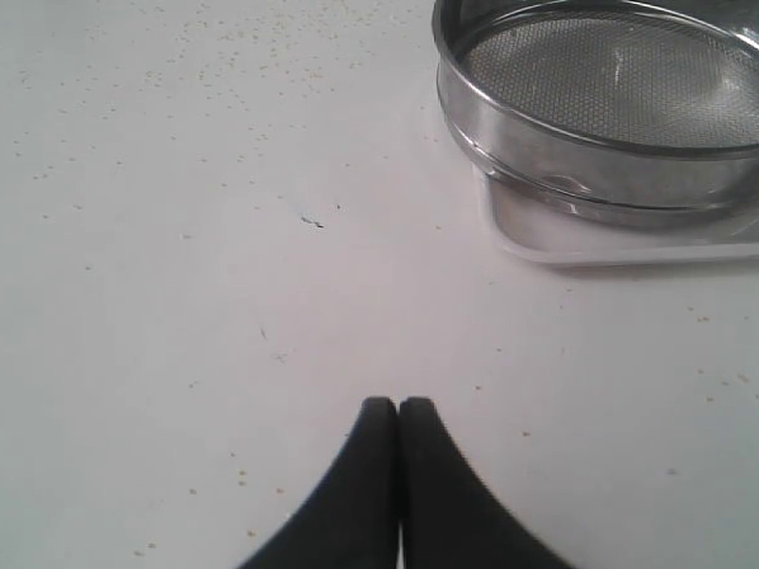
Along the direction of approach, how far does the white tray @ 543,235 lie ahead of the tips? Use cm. 19 centimeters or so.
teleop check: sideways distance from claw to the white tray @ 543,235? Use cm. It's 7 centimeters to the right.
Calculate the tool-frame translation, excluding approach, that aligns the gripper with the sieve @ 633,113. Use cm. You'd move 13 centimeters to the right and 4 centimeters up.
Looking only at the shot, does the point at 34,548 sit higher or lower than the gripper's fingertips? In the shot, the point at 34,548 appears lower than the gripper's fingertips.
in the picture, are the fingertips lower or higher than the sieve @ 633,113 The fingertips are lower in the picture.
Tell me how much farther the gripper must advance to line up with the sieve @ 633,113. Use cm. 25 centimeters or so.
